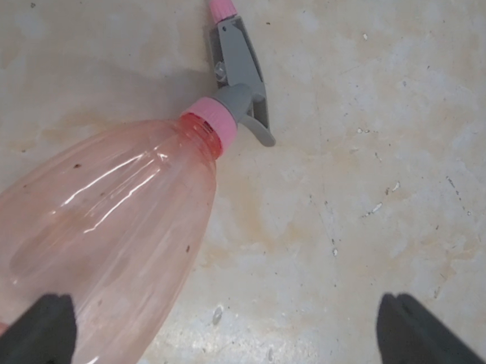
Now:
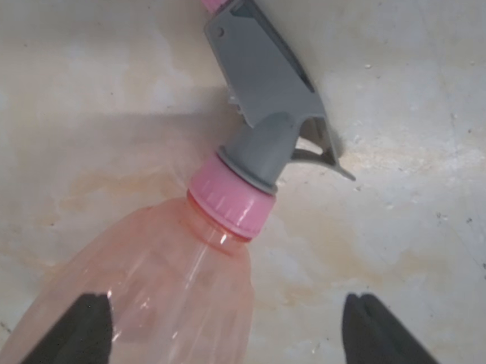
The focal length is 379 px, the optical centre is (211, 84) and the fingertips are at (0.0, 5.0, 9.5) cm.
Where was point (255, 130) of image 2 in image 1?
[233, 88]
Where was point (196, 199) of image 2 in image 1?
[193, 113]
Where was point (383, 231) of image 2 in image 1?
[279, 203]
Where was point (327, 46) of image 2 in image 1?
[267, 67]
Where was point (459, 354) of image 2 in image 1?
[316, 326]
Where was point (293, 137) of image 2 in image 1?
[249, 104]
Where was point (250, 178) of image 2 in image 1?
[229, 111]
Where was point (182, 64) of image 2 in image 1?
[183, 51]
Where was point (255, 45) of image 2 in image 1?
[239, 43]
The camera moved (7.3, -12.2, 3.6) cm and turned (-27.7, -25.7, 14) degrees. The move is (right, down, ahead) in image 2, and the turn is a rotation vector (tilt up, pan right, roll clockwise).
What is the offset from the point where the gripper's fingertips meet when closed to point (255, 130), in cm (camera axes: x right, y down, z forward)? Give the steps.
Same point in image 1: (233, 88)
Lens distortion: small
With the camera's turn undone = (233, 88) rotated by (27.7, 25.7, -14) degrees = (413, -160)
Disparity in y = -160 - 130 = -290 px
Pixels from centre = -160 - 84 = -244 px
Depth = (focal length · move down - pixels from centre · move ahead) / disparity = (379 · (-12.2) - (-244) · 3.6) / (-290) = (-4623.8 - (-878.4)) / (-290) = -3745.4 / (-290) = 12.9 cm
Right of the camera = (x - centre x) · depth / focal length = (255 - 211) · 12.9 / 379 = 1.5 cm
Down from the camera = (y - centre y) · depth / focal length = (130 - 84) · 12.9 / 379 = 1.6 cm
From the fingertips = (right, down, depth) - fingertips = (1.5, 1.6, 12.9) - (0.0, 5.0, 9.5) = (1.5, -3.4, 3.4) cm
Would closing now pinch that exact spot? no
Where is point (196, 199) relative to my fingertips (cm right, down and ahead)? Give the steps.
Same point in image 1: (193, 113)
Lens distortion: small
With the camera's turn undone = (193, 113) rotated by (27.7, 25.7, -14) degrees = (363, -107)
Disparity in y = -107 - 199 = -306 px
Pixels from centre = -107 - 84 = -191 px
Depth = (focal length · move down - pixels from centre · move ahead) / disparity = (379 · (-12.2) - (-191) · 3.6) / (-306) = (-4623.8 - (-687.6)) / (-306) = -3936.2 / (-306) = 12.9 cm
Right of the camera ≈ -0.5 cm
Down from the camera ≈ 3.7 cm
From the fingertips = (right, down, depth) - fingertips = (-0.5, 3.7, 12.9) - (0.0, 5.0, 9.5) = (-0.5, -1.3, 3.4) cm
Would closing now pinch that exact spot? no
